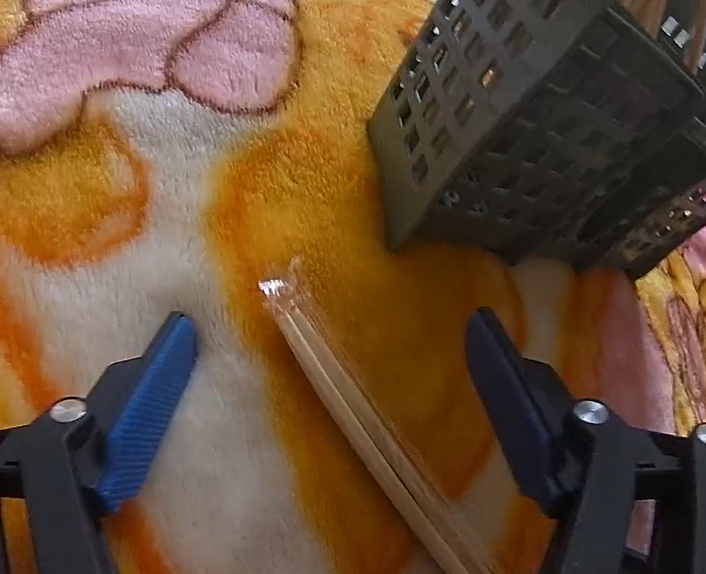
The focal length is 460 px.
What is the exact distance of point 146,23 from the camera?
0.153 m

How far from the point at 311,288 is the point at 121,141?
0.078m

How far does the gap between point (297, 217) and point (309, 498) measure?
0.285 feet

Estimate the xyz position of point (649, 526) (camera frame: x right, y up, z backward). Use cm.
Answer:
(13.6, -11.7, -15.7)

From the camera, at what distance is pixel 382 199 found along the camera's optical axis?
0.168 metres

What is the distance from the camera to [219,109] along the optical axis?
15.1 centimetres

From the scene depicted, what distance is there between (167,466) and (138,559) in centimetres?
2.6

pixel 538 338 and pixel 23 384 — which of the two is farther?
pixel 538 338

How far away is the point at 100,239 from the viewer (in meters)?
0.113

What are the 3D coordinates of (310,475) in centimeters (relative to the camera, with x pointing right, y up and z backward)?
(-1.0, -5.0, -11.4)

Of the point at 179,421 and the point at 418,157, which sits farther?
the point at 418,157

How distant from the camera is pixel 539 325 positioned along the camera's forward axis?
176mm

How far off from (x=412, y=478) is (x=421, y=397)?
1.02 inches

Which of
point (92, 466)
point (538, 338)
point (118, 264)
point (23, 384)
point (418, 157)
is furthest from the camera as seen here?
point (538, 338)

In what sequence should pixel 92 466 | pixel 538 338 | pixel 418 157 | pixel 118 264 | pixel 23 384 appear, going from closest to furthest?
pixel 92 466
pixel 23 384
pixel 118 264
pixel 418 157
pixel 538 338

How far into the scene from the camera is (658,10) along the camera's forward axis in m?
0.123

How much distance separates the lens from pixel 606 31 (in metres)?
0.085

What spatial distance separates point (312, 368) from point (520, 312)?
0.304 ft

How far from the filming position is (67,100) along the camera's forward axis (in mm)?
123

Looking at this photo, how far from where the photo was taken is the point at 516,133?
119mm

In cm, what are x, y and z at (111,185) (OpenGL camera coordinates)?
(-7.2, 2.8, -12.1)

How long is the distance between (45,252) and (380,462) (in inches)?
4.24

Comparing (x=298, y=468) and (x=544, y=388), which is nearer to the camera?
(x=544, y=388)
